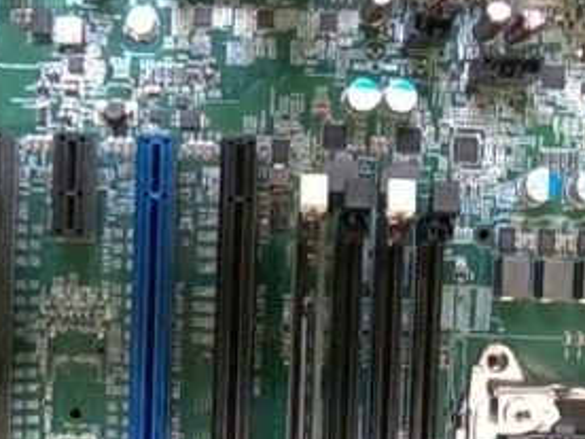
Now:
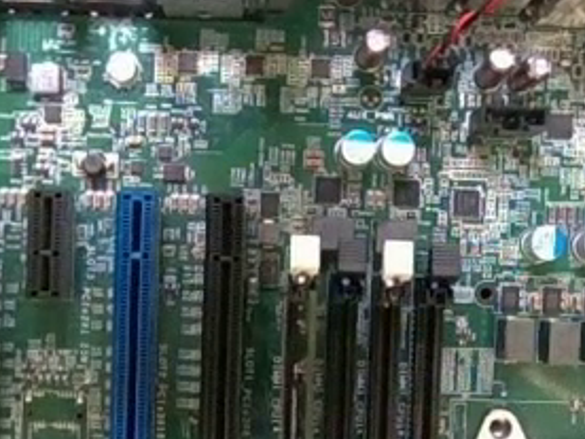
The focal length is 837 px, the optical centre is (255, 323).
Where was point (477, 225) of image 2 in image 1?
[476, 170]
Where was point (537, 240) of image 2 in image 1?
[532, 182]
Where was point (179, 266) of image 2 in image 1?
[194, 208]
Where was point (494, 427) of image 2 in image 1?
[492, 361]
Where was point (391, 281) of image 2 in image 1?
[394, 218]
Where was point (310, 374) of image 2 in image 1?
[318, 309]
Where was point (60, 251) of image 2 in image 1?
[83, 192]
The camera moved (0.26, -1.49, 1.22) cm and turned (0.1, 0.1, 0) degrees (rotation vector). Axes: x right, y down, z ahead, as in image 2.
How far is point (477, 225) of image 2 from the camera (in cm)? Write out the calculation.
In image 1: (476, 170)
Lens distortion: small
Without the rotation = (476, 170) rotated by (-0.1, -0.1, 0) degrees = (474, 172)
Shift in y = 172 - 225 = -53 px
Pixels from centre = 172 - 323 = -151 px
Depth = (focal length * move down - pixels from centre * move ahead) / shift = (837 * (-1.49) - (-151) * 1.22) / (-53) = (-1247.13 - (-184.22)) / (-53) = -1062.91 / (-53) = 20.1 cm
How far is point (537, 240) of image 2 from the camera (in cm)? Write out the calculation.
In image 1: (532, 182)
Lens distortion: small
Without the rotation = (532, 182) rotated by (-0.1, -0.1, 0) degrees = (530, 184)
Shift in y = 184 - 240 = -56 px
Pixels from centre = 184 - 323 = -139 px
Depth = (focal length * move down - pixels from centre * move ahead) / shift = (837 * (-1.49) - (-139) * 1.22) / (-56) = (-1247.13 - (-169.58)) / (-56) = -1077.55 / (-56) = 19.2 cm
